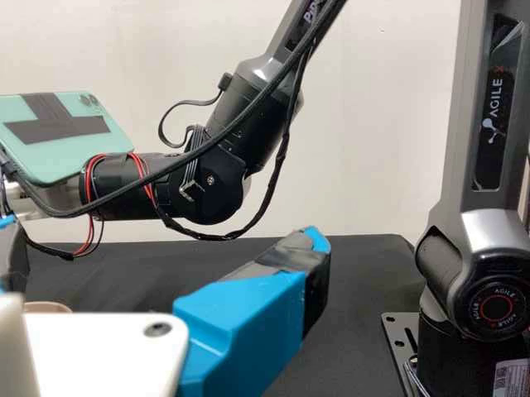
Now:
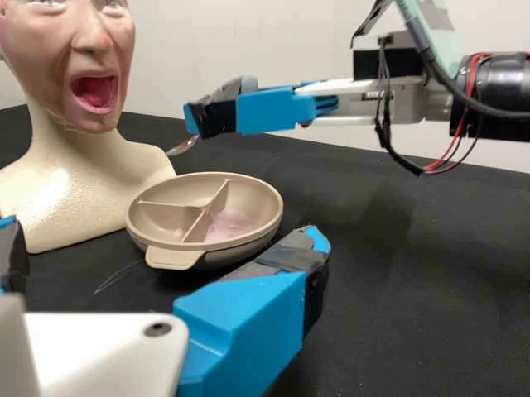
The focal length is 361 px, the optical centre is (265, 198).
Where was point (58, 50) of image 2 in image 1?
out of view
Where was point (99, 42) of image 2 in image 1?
out of view
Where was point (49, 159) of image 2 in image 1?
out of view
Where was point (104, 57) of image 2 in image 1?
out of view
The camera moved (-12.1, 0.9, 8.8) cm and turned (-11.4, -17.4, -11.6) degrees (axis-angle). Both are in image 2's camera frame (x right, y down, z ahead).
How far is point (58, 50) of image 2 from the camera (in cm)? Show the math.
In image 1: out of view, so can't triangulate
Estimated depth: about 26.4 cm
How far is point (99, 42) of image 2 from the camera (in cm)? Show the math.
In image 1: out of view, so can't triangulate
Estimated depth: about 26.5 cm
